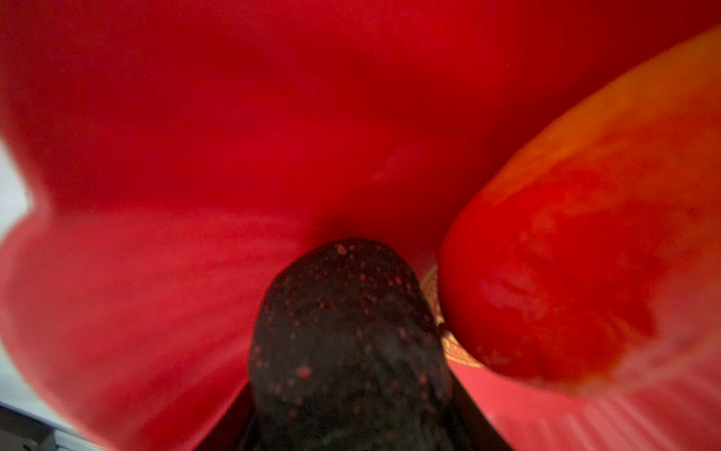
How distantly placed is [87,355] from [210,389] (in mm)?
37

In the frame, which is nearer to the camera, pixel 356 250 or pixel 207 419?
pixel 356 250

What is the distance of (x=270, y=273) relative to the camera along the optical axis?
8.5cm

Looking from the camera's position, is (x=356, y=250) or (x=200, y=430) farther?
(x=200, y=430)

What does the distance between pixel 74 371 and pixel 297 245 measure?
62 millimetres

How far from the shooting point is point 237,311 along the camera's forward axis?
86 mm

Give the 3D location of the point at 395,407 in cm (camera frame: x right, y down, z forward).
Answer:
(0.8, 3.4, 4.7)

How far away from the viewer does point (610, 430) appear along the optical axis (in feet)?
0.34

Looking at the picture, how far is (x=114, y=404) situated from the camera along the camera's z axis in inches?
2.76

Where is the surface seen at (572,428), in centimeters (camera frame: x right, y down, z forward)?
(9.8, 8.9, 11.1)

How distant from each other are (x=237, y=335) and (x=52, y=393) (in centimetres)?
4.3

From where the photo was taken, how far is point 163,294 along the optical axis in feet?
0.23

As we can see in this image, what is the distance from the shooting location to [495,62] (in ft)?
0.18

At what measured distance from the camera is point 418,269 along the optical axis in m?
0.09

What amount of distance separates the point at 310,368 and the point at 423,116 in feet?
0.19

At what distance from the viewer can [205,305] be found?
0.08m

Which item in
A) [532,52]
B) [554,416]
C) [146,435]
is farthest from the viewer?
[554,416]

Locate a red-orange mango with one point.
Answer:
[584,254]
